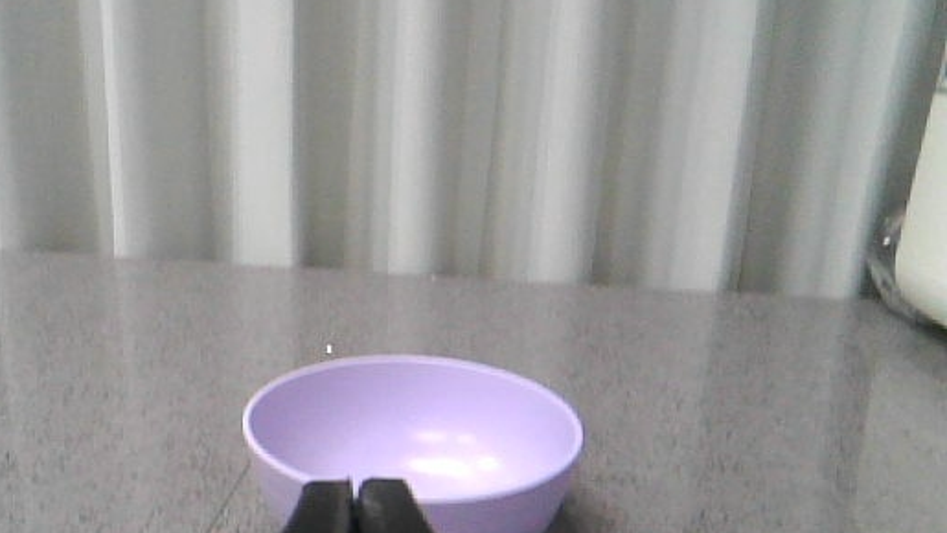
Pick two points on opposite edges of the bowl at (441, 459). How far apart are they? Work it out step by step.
True size: about 13.1 cm
Edges: (251, 400), (564, 498)
Apparent size = sqrt((564 - 251)^2 + (498 - 400)^2) = 328 px
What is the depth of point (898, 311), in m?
0.697
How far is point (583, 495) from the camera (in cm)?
42.3
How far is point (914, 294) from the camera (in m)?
0.650
